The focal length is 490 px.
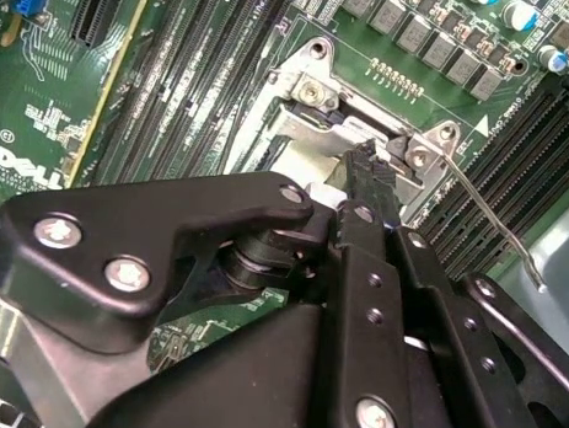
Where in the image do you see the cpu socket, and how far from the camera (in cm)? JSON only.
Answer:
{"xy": [321, 117], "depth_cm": 17.1}

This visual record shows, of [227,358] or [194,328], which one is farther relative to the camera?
[194,328]

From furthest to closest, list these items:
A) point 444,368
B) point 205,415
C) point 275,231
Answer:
point 275,231
point 444,368
point 205,415

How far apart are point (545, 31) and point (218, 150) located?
121 millimetres

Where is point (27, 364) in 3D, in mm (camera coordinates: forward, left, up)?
(71, 36, -21)

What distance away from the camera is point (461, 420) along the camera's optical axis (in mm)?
77

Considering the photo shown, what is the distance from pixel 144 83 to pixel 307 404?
0.133 m

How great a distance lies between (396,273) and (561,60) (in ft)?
0.338

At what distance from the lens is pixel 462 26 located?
0.509 ft

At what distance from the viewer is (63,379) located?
0.216 feet

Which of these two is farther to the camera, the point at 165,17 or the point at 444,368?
the point at 165,17

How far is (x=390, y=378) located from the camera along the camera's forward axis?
0.237 ft

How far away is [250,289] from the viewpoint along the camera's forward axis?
11.4 centimetres

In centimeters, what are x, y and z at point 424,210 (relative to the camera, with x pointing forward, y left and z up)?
(19.2, -5.6, 0.1)

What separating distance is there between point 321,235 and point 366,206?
2.0cm

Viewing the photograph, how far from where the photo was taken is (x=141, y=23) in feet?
0.527

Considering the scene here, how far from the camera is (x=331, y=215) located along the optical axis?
129 mm

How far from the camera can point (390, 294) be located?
0.306ft
